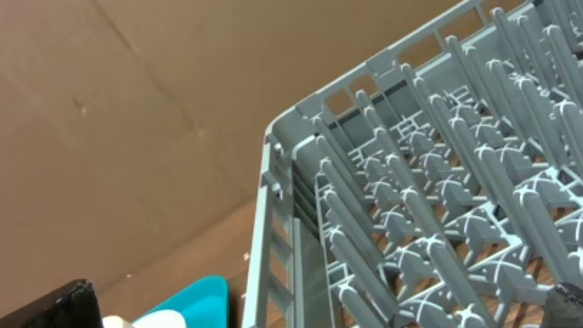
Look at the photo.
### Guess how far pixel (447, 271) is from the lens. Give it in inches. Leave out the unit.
9.3

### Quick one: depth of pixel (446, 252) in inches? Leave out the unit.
9.2

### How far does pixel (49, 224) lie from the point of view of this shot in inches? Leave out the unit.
26.4

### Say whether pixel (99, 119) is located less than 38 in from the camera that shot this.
yep

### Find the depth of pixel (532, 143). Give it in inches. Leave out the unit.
14.6

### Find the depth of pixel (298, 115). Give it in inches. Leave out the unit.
20.7

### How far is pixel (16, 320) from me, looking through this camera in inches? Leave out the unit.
3.1

